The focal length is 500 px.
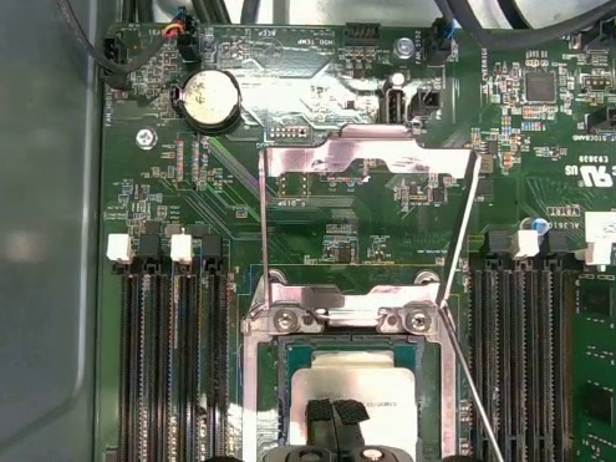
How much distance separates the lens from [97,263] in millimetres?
175

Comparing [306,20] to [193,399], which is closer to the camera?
[193,399]

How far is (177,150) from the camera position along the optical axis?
179mm

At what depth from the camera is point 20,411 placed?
0.130 metres

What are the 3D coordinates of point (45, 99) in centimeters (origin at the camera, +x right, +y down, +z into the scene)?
(-7.7, -3.9, 14.3)

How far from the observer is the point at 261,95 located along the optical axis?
18.2cm

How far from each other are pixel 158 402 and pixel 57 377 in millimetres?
35

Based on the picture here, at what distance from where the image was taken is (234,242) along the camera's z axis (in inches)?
7.01

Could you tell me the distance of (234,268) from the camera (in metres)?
0.177

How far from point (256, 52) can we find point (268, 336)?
104mm

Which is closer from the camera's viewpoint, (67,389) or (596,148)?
(67,389)

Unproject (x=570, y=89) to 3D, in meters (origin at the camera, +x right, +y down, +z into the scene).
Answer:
(0.099, -0.054, 0.186)

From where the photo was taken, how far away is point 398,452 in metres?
0.116

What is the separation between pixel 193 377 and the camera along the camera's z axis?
171mm

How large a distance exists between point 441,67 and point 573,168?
0.203 ft

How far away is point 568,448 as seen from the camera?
17.2 cm

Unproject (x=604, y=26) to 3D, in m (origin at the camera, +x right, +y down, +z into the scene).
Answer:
(0.106, -0.073, 0.177)

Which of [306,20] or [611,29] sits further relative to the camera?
[306,20]

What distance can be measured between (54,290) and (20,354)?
0.079 feet

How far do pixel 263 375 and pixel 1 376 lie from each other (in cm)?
8.1

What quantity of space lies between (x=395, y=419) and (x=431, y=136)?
0.331 ft
